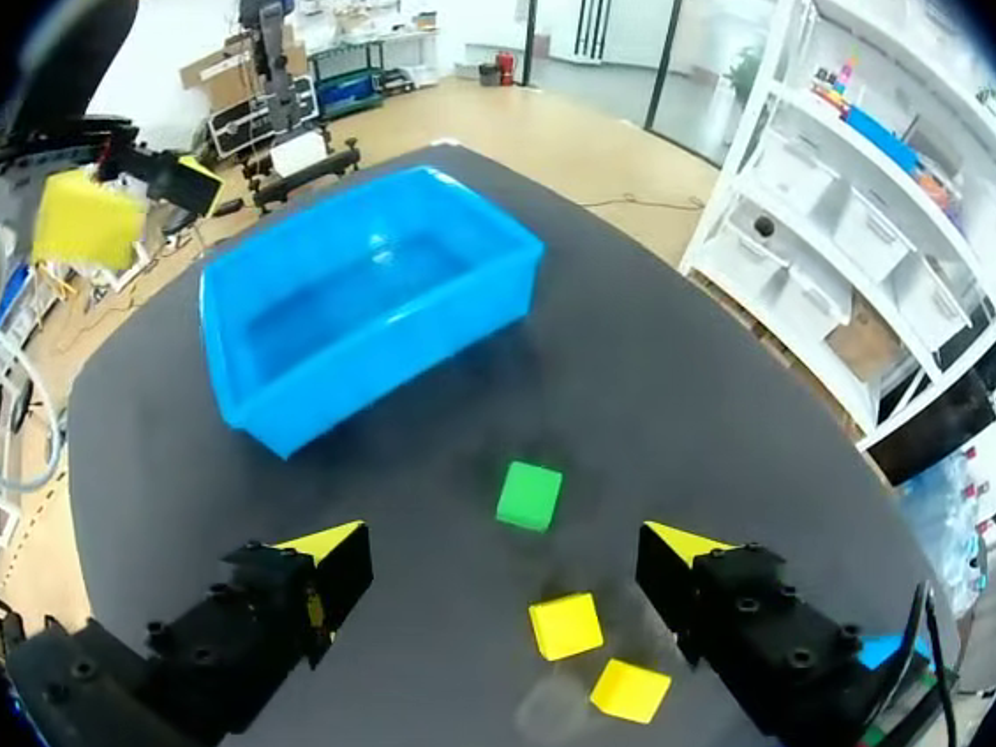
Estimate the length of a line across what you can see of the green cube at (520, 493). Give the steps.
True span ≈ 3.0 cm
Endpoints: (500, 488), (555, 503)
Span in pixels = √((555 - 500)² + (503 - 488)²) = 57 px
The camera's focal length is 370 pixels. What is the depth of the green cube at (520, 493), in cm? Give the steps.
Distance = focal length × true span / span in pixels = 370 × 3.0 / 57 = 19.5 cm
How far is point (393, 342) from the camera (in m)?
0.21
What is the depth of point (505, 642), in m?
0.18
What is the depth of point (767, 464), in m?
0.24
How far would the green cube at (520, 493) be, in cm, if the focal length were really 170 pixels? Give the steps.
Distance = focal length × true span / span in pixels = 170 × 3.0 / 57 = 8.9 cm
